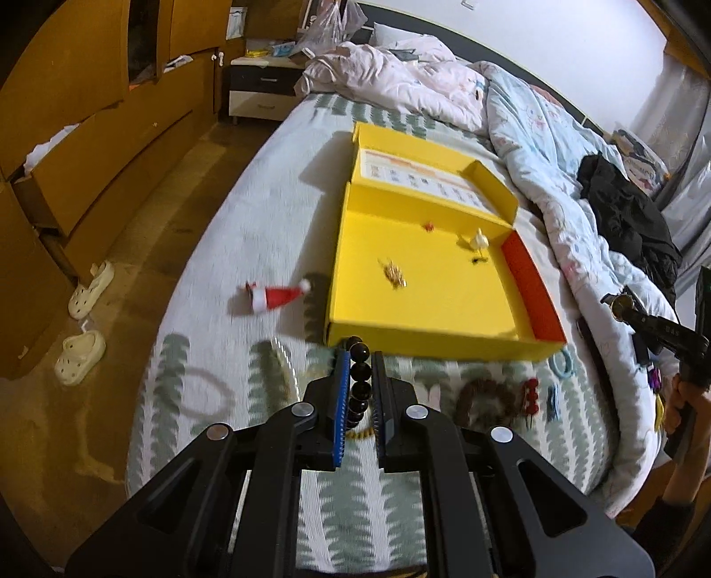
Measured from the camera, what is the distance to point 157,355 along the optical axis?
0.257m

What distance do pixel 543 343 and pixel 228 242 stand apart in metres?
0.449

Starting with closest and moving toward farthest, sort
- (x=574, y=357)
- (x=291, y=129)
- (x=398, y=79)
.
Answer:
(x=574, y=357)
(x=291, y=129)
(x=398, y=79)

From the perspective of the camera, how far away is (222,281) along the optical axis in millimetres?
318

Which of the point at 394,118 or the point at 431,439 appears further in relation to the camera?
the point at 394,118

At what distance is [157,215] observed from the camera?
0.864m

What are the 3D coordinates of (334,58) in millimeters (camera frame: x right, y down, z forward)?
(-79, -823, 719)

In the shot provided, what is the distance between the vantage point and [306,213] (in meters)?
0.405

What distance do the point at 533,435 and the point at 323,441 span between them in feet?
1.203

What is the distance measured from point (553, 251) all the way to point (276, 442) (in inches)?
27.95

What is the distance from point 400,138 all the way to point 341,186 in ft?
0.832

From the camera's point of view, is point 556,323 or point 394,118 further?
point 394,118

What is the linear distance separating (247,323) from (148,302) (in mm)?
666

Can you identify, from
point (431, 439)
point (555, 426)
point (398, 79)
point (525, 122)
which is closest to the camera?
point (431, 439)

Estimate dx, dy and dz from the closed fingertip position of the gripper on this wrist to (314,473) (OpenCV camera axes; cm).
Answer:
(-4.0, 13.8, 8.5)

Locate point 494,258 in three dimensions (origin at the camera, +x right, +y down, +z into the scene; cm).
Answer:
(25.6, -5.9, 46.3)

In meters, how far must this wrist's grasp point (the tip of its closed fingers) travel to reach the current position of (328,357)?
0.169

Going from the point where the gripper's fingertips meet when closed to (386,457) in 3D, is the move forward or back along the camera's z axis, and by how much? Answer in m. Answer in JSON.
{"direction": "back", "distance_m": 0.068}

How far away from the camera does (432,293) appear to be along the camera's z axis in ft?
1.213

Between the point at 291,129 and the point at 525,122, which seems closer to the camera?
the point at 291,129

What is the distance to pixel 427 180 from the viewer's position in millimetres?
499

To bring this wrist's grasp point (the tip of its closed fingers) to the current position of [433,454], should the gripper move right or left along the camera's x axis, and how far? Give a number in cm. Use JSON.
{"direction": "right", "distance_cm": 1.9}

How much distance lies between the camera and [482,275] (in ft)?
1.375

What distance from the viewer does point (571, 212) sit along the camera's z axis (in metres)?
0.541

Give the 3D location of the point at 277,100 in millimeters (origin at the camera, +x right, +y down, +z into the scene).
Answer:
(-434, -1039, 1204)

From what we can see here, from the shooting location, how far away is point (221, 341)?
0.275 m

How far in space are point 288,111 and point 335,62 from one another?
0.646 m
